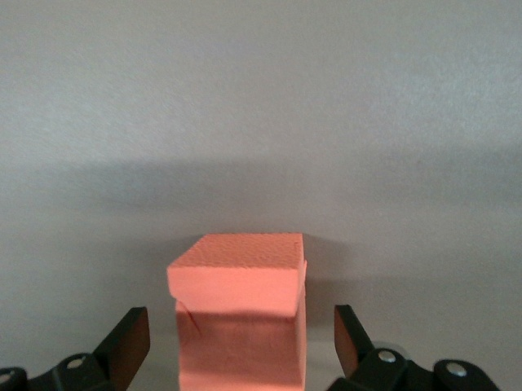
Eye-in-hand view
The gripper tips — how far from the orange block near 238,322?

About 0.031 m from the orange block near 238,322.

